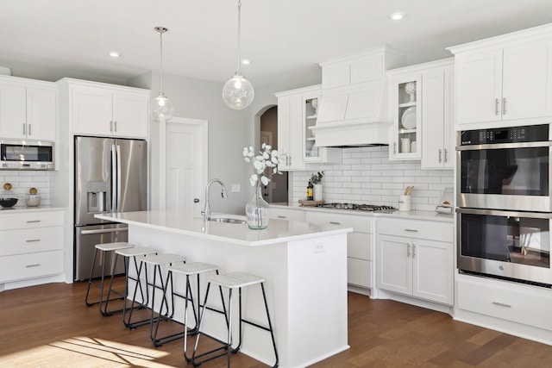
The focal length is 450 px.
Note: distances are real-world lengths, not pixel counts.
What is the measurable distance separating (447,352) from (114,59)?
464 cm

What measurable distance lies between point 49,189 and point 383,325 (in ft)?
14.5

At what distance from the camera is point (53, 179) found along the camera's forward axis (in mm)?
5746

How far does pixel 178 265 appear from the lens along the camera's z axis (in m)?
3.44

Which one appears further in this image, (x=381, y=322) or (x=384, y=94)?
(x=384, y=94)

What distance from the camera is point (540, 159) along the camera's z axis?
3.46 meters

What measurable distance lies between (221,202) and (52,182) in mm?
2289

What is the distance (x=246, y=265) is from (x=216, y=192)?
3.55m

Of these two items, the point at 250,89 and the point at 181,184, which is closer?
the point at 250,89

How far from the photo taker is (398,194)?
521 centimetres

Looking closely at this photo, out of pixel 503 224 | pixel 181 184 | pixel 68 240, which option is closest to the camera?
pixel 503 224

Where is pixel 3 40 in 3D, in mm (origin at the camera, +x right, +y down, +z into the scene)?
(-2766, -1464, 4594)

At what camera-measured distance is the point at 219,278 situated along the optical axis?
2977 millimetres

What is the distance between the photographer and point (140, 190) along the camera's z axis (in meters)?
5.81

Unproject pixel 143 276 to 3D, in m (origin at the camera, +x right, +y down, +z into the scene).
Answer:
(-1.30, 0.90, 4.43)

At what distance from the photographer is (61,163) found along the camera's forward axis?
216 inches

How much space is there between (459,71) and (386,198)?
183cm

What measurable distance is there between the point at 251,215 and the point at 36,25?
110 inches

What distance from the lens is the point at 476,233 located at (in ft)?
12.6

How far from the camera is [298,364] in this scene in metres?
2.98

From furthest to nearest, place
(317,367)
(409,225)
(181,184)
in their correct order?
(181,184)
(409,225)
(317,367)

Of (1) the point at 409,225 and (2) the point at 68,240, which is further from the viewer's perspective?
(2) the point at 68,240

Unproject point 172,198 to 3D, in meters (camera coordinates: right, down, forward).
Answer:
(-1.44, 0.20, 6.28)
